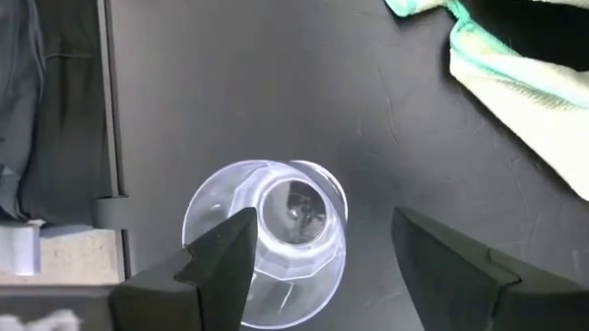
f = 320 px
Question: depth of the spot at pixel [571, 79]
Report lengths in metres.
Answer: About 0.151 m.

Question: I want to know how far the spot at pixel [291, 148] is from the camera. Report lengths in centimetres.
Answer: I'd say 22.0 cm.

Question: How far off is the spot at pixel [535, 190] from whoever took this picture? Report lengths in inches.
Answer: 7.4 in, roughly.

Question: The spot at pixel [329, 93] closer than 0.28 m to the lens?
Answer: Yes.

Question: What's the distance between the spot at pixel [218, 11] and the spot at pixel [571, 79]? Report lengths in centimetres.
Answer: About 21.3 cm apart.

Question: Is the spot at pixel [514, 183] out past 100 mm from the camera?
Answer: Yes.

